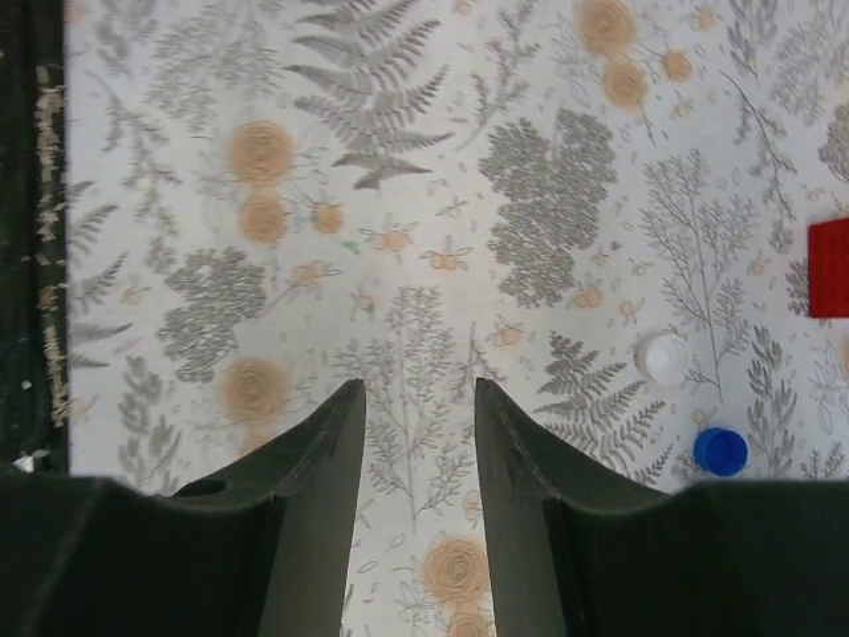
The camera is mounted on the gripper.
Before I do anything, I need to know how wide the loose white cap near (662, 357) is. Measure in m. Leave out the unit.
0.032
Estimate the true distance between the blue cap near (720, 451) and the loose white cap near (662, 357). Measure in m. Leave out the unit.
0.075
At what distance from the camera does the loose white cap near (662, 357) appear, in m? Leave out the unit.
0.326
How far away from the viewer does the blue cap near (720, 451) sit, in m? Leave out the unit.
0.334
